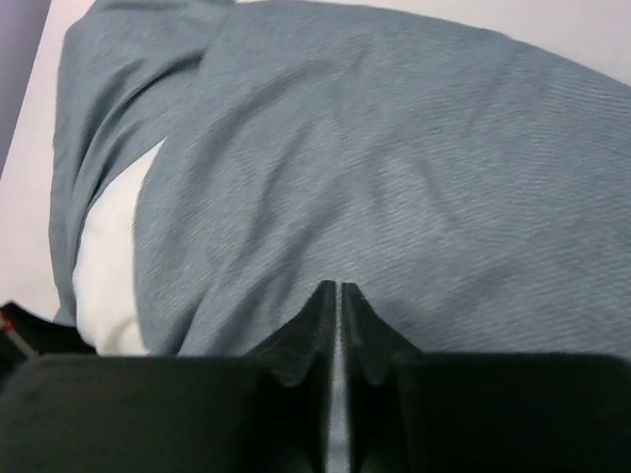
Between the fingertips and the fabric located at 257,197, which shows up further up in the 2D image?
the fabric located at 257,197
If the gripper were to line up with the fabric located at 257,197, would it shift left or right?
left
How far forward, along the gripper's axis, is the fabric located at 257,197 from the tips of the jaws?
3.5 inches
